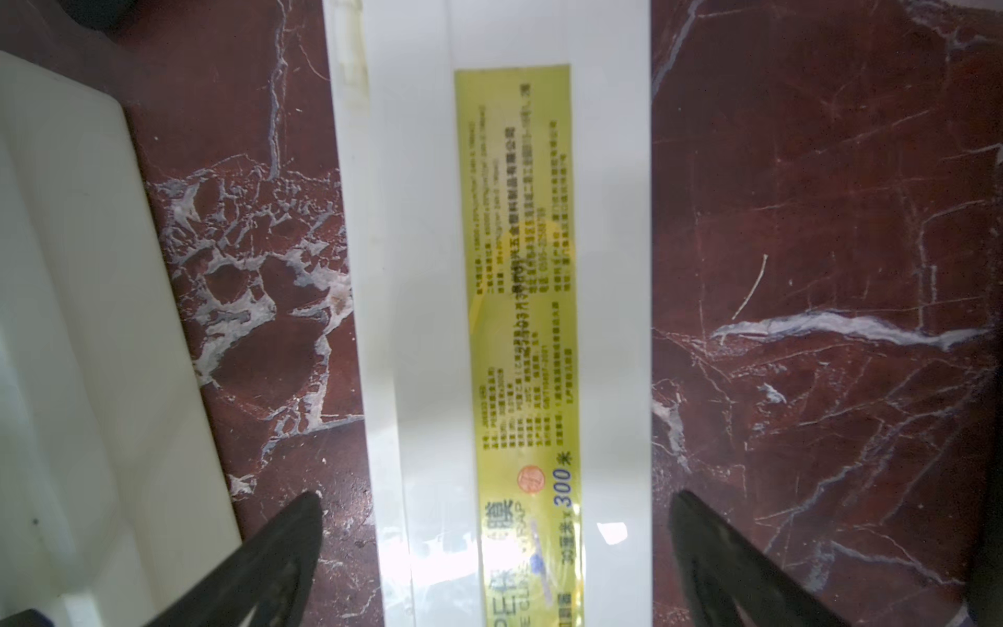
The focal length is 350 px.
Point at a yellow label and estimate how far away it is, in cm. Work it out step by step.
Location: (513, 105)
Endpoints: (471, 350), (576, 346)
Apparent size = √((576 - 471)² + (350 - 346)²) = 105 px
Actual size ≈ 3.0 cm
Distance from the camera = focal length · actual size / apparent size = 350 · 3.0 / 105 = 10.0 cm
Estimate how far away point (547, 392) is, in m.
0.101
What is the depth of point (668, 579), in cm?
20.9
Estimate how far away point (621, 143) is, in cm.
9.3
